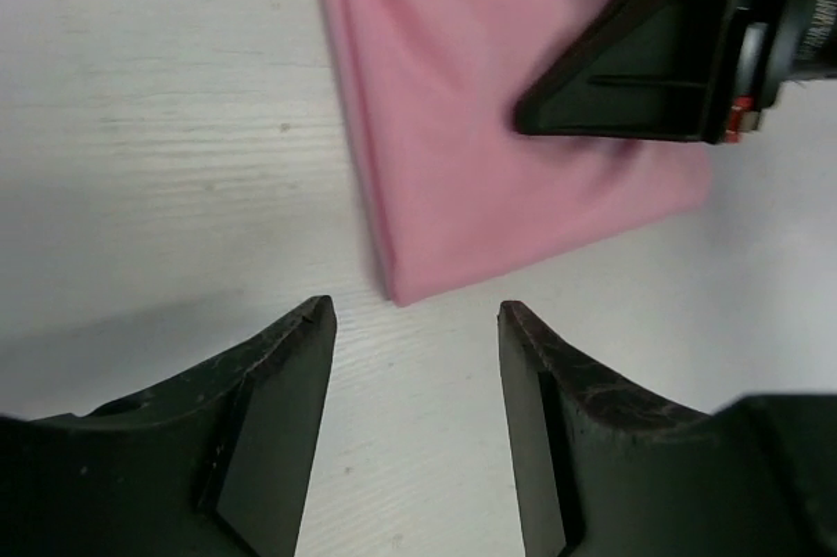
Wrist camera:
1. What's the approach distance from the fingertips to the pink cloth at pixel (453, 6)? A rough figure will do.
Estimated 140 mm.
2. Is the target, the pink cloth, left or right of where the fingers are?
I'm going with right.
